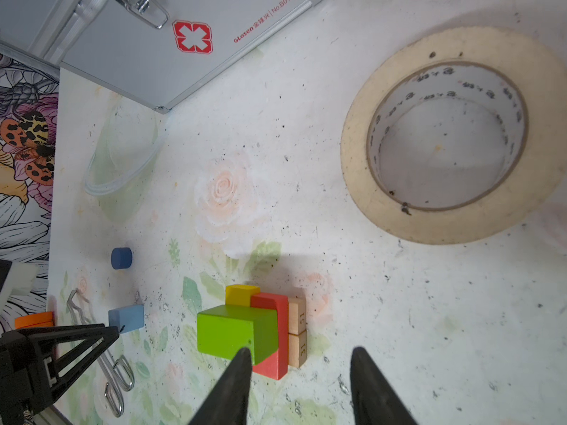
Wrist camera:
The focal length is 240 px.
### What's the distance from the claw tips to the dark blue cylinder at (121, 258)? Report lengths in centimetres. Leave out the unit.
36.4

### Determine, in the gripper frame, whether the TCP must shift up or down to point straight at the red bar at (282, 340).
down

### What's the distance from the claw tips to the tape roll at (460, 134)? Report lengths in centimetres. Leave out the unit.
16.8

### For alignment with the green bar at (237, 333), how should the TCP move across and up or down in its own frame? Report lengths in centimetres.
left 4.5, down 5.6

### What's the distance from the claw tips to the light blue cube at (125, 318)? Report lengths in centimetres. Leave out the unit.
32.9

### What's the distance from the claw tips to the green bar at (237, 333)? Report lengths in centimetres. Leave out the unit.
9.4

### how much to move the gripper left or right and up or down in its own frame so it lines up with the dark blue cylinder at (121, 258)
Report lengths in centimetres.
left 25.9, down 10.9

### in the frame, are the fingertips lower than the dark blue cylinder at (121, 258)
yes

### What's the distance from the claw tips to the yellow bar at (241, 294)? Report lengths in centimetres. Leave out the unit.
13.0

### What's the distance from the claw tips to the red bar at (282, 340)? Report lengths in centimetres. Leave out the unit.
11.1

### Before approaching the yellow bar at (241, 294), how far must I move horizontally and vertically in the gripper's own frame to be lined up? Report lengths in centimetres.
left 5.2, down 6.0

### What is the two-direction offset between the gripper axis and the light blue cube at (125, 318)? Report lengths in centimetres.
left 23.1, down 15.8

